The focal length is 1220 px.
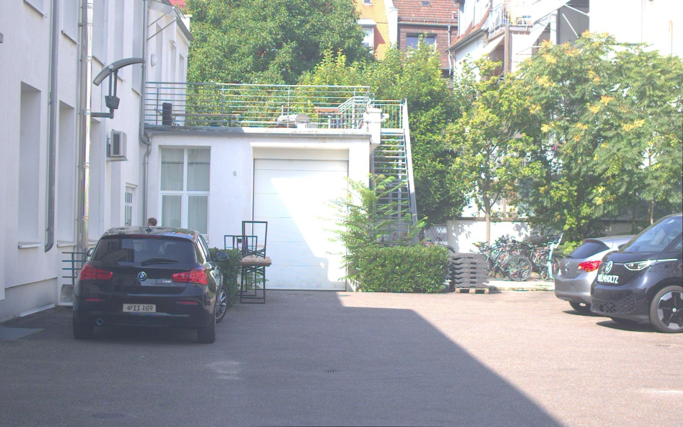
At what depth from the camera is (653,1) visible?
45371 millimetres

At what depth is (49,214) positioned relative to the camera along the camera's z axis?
62.9 ft

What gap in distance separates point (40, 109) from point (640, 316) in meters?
9.87

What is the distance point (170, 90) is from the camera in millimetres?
35660

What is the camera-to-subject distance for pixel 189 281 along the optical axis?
48.5ft

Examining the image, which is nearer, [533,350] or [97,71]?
[533,350]

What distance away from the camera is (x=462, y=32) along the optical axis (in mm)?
74913

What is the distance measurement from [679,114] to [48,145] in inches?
887

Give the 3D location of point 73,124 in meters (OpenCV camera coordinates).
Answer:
(-4.78, -1.52, 21.90)

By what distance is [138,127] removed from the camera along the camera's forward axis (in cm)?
2833

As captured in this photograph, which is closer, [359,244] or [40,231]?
[40,231]

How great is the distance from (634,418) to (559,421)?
0.67 m

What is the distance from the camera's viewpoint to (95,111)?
2203cm

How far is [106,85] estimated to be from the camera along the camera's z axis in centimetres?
2392

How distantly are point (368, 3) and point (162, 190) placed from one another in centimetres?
4778

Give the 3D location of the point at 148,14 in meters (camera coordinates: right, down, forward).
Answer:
(-4.74, -4.81, 30.31)

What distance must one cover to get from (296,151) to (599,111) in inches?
404

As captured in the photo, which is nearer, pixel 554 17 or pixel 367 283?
pixel 367 283

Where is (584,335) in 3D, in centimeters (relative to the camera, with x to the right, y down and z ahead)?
(359, 183, 1781)

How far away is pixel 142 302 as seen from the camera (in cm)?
1463

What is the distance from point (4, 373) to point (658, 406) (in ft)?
19.6

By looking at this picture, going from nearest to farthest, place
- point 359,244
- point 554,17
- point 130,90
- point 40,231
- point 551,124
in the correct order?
point 40,231 < point 130,90 < point 359,244 < point 551,124 < point 554,17

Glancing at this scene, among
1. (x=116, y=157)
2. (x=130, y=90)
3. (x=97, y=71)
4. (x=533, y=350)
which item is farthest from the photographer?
(x=130, y=90)
